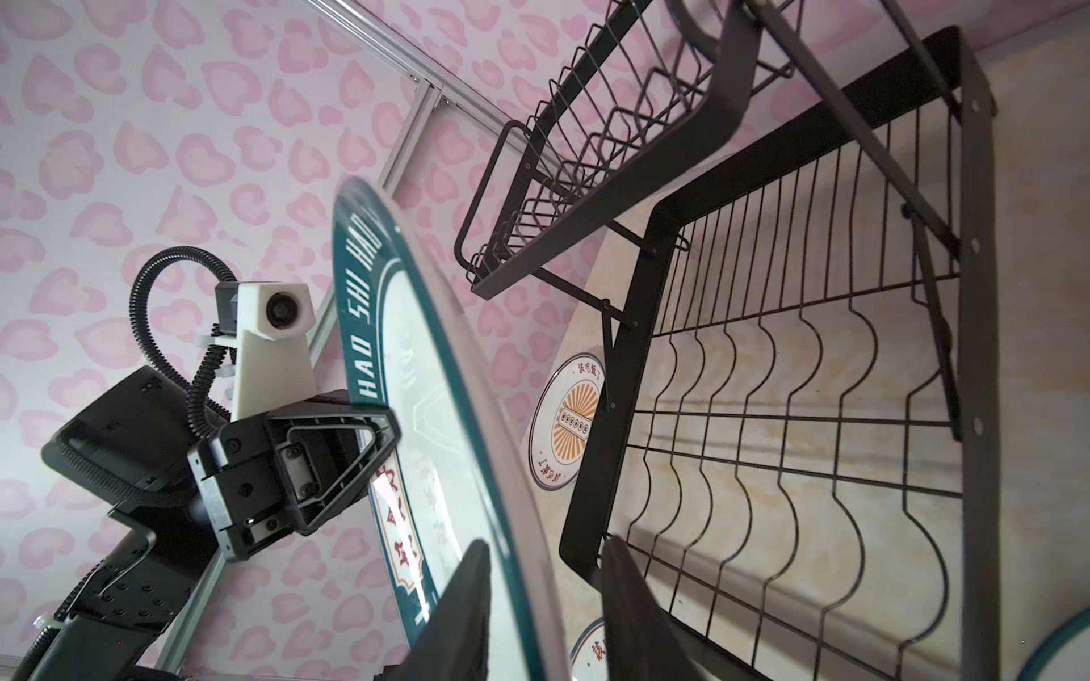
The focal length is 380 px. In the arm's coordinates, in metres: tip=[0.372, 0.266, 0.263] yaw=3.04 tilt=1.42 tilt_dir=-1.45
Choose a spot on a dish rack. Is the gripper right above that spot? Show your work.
Dish rack: pixel (789, 474)
Where the gripper would land: (975, 679)
Offset right in the picture ~ -0.034 m
Offset up in the picture ~ 0.118 m
Picture right, in the arm's axes = (cos(yaw), sin(yaw)) = (cos(3.04), sin(3.04)) = (-0.995, 0.101)
Picture up, in the arm's axes = (-sin(yaw), cos(yaw)) = (-0.101, -0.995)
Move = offset right * picture right + offset up * picture up = -0.034 * (-0.995, 0.101) + 0.118 * (-0.101, -0.995) = (0.022, -0.121) m
New position = tip + move = (0.372, 0.266) + (0.022, -0.121) = (0.394, 0.145) m
Distance to move = sqrt(0.022**2 + (-0.121)**2) = 0.123 m
Lined up (within 0.02 m)? 0.123 >= 0.02, so no
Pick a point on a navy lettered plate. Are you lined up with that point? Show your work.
Navy lettered plate: pixel (456, 500)
Where the gripper would land: (975, 679)
Offset right in the picture ~ -0.072 m
Offset up in the picture ~ 0.045 m
Picture right, in the arm's axes = (cos(yaw), sin(yaw)) = (cos(3.04), sin(3.04)) = (-0.995, 0.101)
Picture up, in the arm's axes = (-sin(yaw), cos(yaw)) = (-0.101, -0.995)
Move = offset right * picture right + offset up * picture up = -0.072 * (-0.995, 0.101) + 0.045 * (-0.101, -0.995) = (0.067, -0.052) m
New position = tip + move = (0.372, 0.266) + (0.067, -0.052) = (0.439, 0.214) m
Distance to move = sqrt(0.067**2 + (-0.052)**2) = 0.085 m
Lined up (within 0.02 m)? 0.085 >= 0.02, so no
